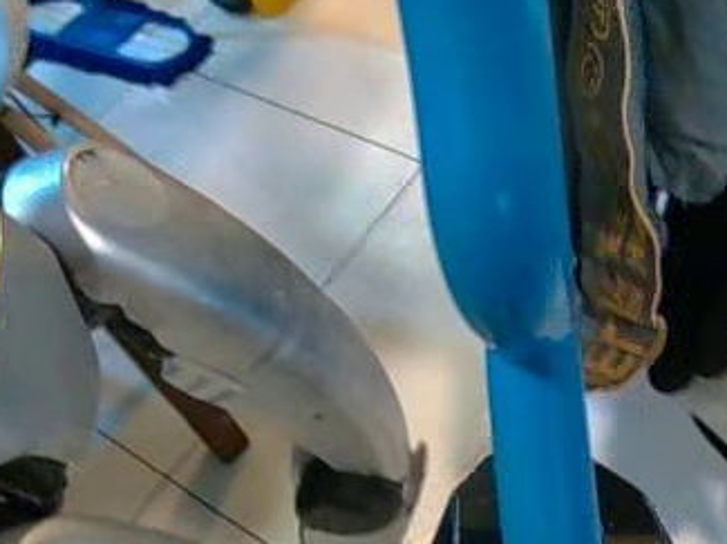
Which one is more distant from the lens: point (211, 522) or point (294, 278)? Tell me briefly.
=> That would be point (211, 522).
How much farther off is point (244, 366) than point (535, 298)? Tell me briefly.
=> Roughly 47.0cm.
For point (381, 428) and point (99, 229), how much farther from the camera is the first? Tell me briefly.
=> It's 17.2cm deeper.
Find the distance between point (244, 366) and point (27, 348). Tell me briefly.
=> I get 16.9cm.
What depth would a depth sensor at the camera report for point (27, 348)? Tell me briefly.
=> 37.6cm, roughly.
